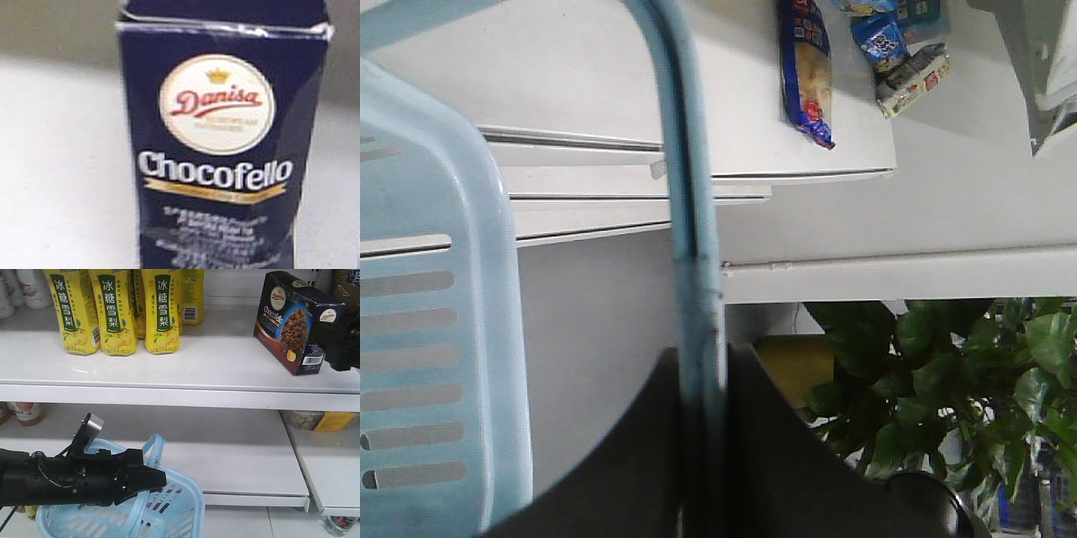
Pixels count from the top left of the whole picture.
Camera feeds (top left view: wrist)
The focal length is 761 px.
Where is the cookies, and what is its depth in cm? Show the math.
Position in the image: (220, 160)
Endpoints: (122, 75), (317, 96)
Apparent span = √((317 − 122)² + (96 − 75)²) = 196 px
True span ≈ 4.1 cm
Distance = focal length × true span / apparent span = 761 × 4.1 / 196 = 15.9 cm
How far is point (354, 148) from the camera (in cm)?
30.5
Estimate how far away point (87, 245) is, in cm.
26.5
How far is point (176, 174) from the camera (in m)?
0.17
